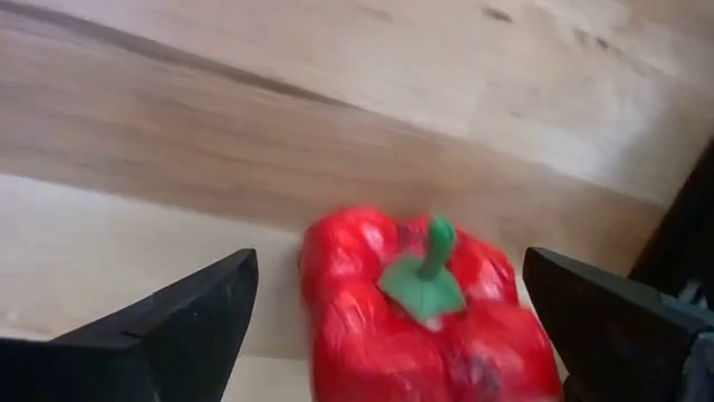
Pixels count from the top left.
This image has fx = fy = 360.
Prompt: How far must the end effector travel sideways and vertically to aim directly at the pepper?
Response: Pointing the fingers straight at the pepper calls for a shift of 1 centimetre right and 1 centimetre down.

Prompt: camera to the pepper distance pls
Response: The z-distance from the camera to the pepper is 9 centimetres.

